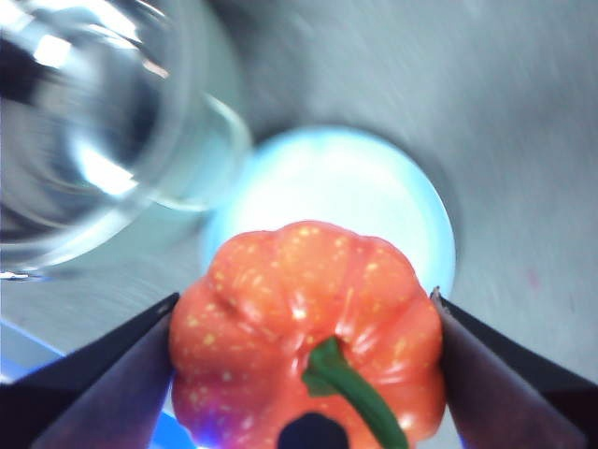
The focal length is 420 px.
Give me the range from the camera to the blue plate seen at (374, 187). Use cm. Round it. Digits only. 36
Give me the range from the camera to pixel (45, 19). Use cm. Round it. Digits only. 31
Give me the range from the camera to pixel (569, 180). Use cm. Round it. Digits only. 35
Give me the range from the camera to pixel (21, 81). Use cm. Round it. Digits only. 32
